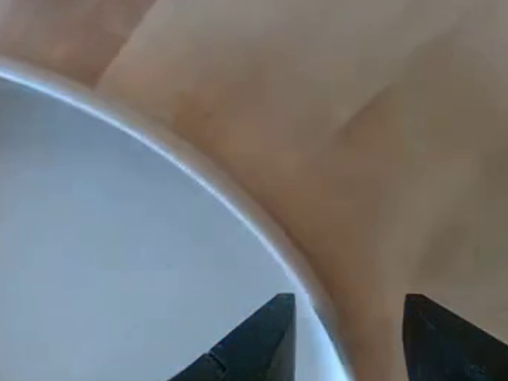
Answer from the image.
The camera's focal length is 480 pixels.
Moving straight along its axis, the tool tip reaches the level of the off-white plate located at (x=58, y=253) after 0.8 inches.
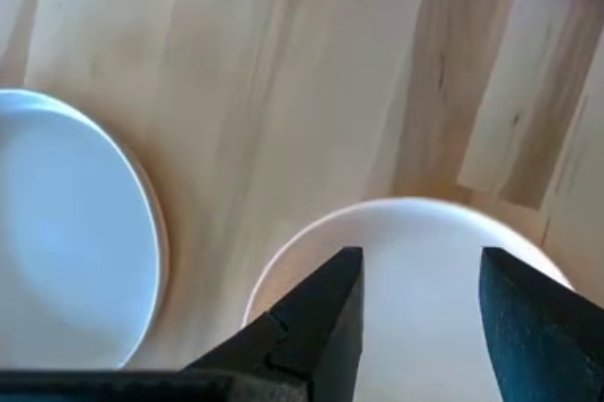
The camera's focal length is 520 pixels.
Moving straight along its axis, the tool tip reaches the level of the off-white plate located at (x=29, y=232) after 7.7 inches.
